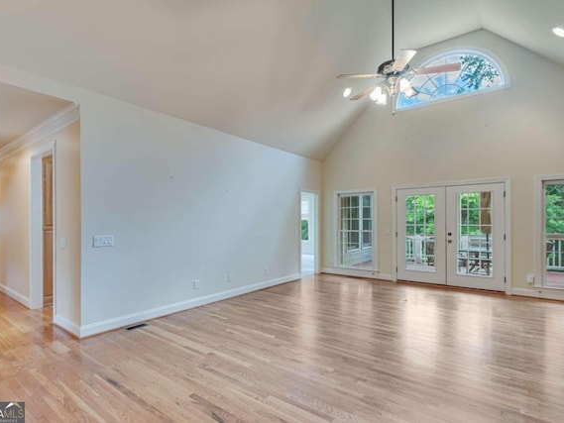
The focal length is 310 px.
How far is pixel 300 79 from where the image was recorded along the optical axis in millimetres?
4805

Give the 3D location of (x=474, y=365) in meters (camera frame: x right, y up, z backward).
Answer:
(1.72, -1.38, -2.79)

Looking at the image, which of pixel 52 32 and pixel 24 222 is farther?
pixel 24 222

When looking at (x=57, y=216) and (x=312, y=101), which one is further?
(x=312, y=101)

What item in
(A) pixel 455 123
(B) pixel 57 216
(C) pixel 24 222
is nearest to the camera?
(B) pixel 57 216

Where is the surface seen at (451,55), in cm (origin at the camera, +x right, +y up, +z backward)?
(334, 307, -613)

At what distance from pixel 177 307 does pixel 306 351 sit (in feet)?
7.01

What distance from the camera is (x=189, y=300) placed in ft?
14.9

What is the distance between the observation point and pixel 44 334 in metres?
3.53

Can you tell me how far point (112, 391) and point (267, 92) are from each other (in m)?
4.12

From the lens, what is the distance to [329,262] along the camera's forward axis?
751cm

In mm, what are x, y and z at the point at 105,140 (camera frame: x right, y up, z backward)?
(-2082, 841, -3615)

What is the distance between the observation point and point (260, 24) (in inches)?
141

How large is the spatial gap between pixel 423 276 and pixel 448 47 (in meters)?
4.55

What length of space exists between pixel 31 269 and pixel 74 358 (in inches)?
95.6

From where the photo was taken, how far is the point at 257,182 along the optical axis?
5.78 meters

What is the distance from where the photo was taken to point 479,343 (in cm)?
327

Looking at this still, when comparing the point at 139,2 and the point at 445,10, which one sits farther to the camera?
the point at 445,10

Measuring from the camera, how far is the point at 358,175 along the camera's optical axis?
706cm

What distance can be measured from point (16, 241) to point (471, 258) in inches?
313

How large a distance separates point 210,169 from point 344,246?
3.92 metres

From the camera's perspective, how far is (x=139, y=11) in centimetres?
285

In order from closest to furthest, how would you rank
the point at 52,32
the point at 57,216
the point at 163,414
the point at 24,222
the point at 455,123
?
the point at 163,414
the point at 52,32
the point at 57,216
the point at 24,222
the point at 455,123
